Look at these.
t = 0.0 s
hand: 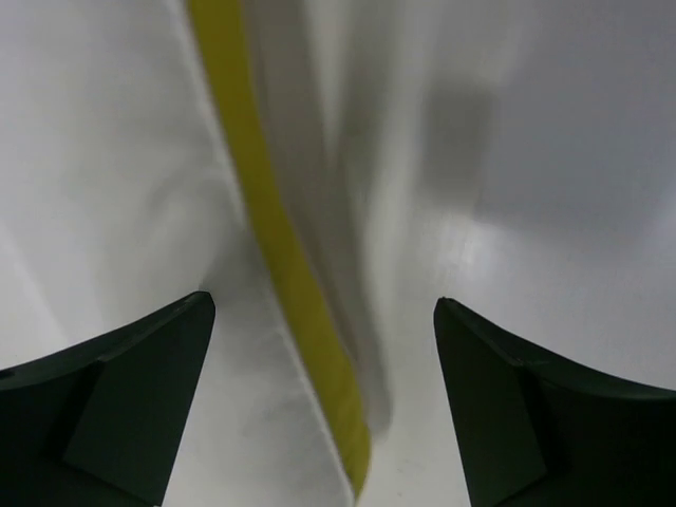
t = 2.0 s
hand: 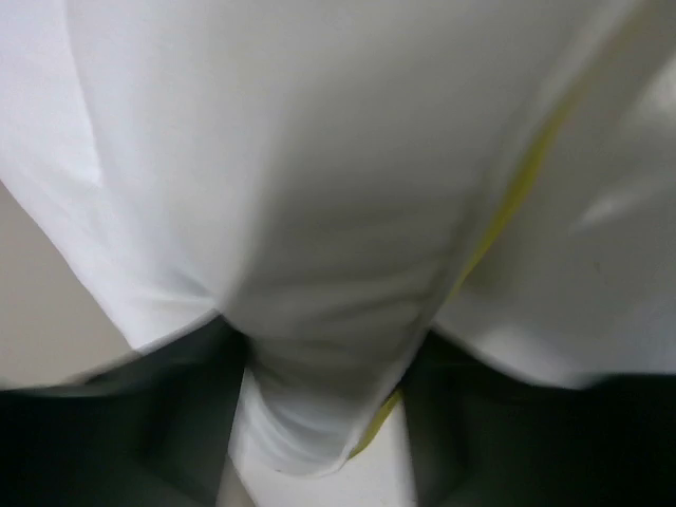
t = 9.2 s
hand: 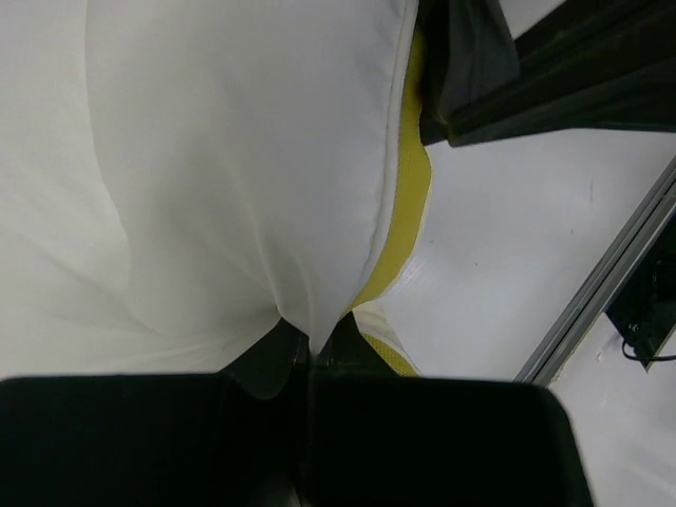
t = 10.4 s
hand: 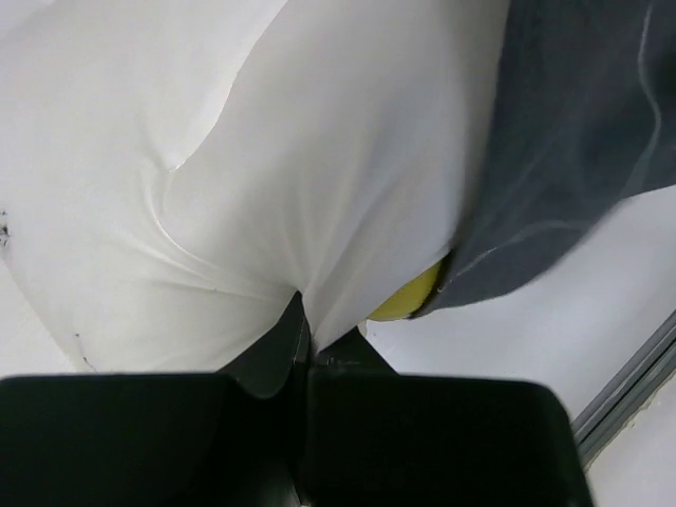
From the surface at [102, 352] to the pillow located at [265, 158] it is 19.6 centimeters.
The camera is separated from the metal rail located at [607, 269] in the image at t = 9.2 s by 51.3 centimeters.
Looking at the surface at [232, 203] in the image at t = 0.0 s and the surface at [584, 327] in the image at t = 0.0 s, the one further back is the surface at [584, 327] in the image at t = 0.0 s.
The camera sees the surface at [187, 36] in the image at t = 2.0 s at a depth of 15.9 centimeters.
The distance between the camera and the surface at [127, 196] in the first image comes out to 15.2 centimeters.
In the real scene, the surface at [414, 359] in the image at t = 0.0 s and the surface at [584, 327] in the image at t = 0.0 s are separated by 8.4 centimeters, point to point.
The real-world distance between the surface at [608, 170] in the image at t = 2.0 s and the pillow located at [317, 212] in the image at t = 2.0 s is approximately 8.1 centimeters.
